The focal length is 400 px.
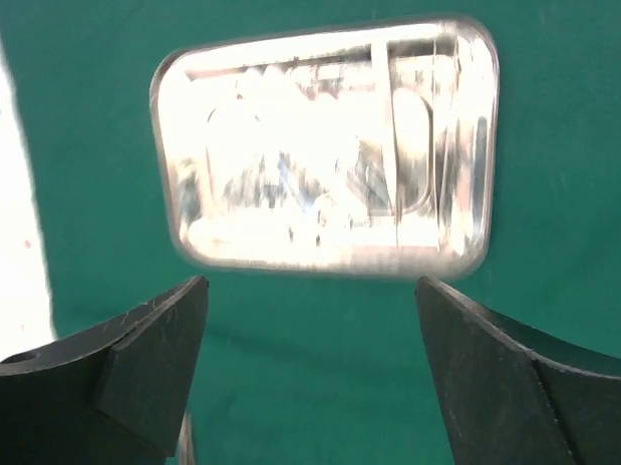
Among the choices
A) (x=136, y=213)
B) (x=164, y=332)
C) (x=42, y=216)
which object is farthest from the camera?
(x=42, y=216)

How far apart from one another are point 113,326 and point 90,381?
0.024 m

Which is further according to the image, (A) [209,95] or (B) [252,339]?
(B) [252,339]

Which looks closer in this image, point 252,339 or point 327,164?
point 327,164

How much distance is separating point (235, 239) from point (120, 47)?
175 mm

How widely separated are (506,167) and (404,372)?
170mm

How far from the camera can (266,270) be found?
0.322 metres

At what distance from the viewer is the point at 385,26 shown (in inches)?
9.75

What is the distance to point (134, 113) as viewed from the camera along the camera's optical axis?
1.059 feet

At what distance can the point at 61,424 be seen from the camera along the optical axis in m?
0.065

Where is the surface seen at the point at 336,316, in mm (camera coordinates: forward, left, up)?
(314, -21, -67)

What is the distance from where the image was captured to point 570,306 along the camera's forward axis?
10.11 inches

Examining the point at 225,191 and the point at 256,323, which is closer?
the point at 225,191

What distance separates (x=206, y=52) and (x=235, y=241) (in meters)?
0.144

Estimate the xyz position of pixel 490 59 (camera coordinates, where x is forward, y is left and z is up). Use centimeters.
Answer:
(23.3, -10.7, 10.3)

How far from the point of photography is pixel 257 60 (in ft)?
0.915

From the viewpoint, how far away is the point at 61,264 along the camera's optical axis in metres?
0.398

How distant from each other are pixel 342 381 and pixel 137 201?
0.768 feet

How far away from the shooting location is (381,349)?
0.309 meters

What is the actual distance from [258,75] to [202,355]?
0.251 metres

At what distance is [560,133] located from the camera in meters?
0.234

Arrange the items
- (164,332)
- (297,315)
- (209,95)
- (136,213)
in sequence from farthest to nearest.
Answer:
1. (136,213)
2. (297,315)
3. (209,95)
4. (164,332)

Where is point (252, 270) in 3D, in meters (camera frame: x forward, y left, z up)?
(0.327, 0.048, -0.031)
